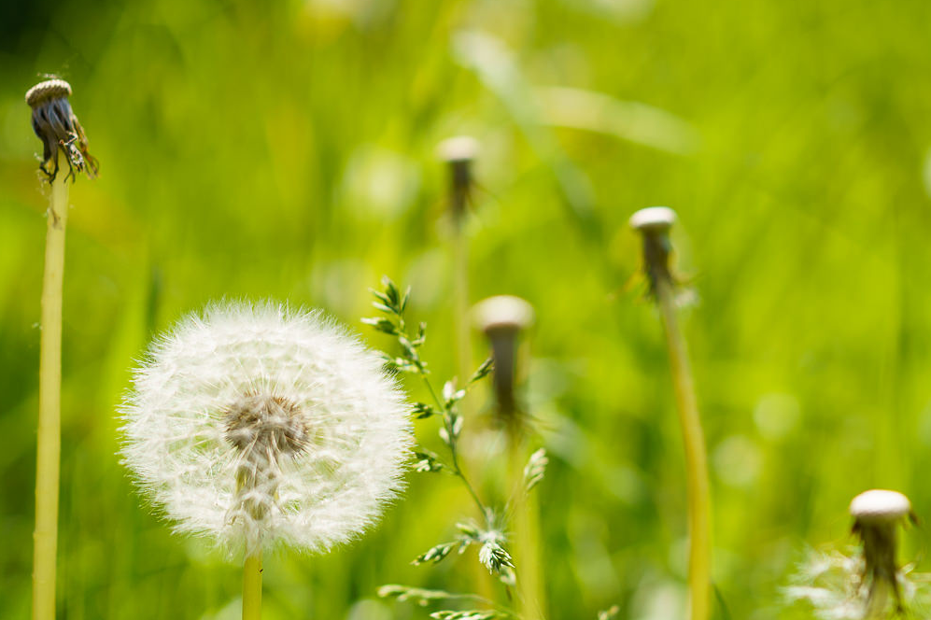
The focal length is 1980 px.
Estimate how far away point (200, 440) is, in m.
0.311
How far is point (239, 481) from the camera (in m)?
0.305
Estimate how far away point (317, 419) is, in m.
0.314
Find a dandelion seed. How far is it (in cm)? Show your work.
Position in the image: (264, 430)
Endpoints: (127, 400), (402, 465)
Span in pixels = √((402 − 127)² + (465 − 400)²) = 283 px
Real span ≈ 4.5 cm
Depth = focal length × real span / span in pixels = 1980 × 4.5 / 283 = 31.5 cm
